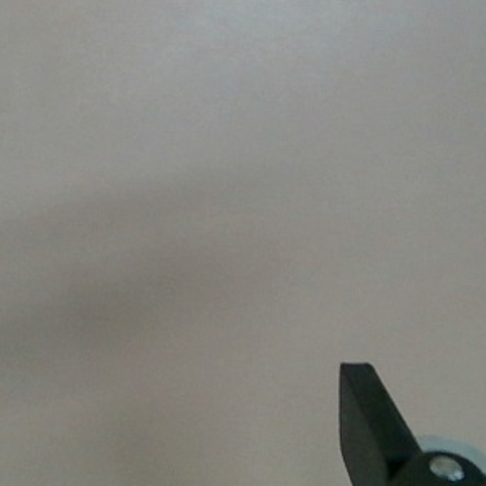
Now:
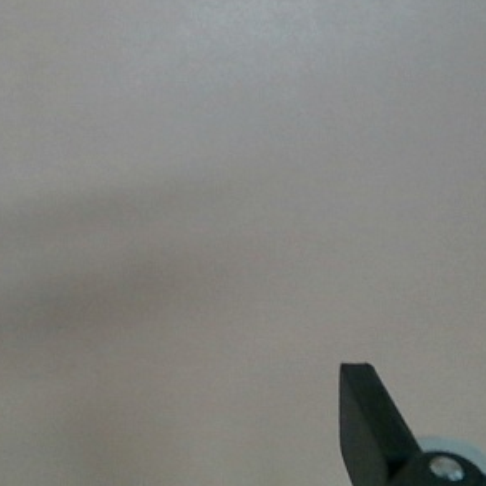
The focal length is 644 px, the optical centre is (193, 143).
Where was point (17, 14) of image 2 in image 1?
[27, 16]
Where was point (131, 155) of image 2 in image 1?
[155, 153]
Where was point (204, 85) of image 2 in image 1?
[225, 75]
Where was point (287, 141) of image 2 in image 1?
[316, 128]
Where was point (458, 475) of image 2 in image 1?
on the gripper
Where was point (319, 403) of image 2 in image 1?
hidden
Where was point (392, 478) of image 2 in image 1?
on the gripper
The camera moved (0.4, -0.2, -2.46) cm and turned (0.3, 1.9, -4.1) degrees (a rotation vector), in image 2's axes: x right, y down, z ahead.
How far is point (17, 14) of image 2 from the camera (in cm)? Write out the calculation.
Same point in image 1: (27, 16)
Lens distortion: small
Without the rotation = (27, 16) rotated by (-0.3, -1.9, 4.1) degrees = (14, 6)
Parallax in y = 6 − 14 = -8 px, too small to triangulate
Depth ≈ 64.1 cm
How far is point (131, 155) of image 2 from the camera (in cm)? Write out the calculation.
Same point in image 1: (155, 153)
Lens distortion: small
Without the rotation = (155, 153) rotated by (-0.3, -1.9, 4.1) degrees = (133, 153)
Parallax in x = 133 − 131 = 2 px, too small to triangulate
Depth ≈ 65.5 cm
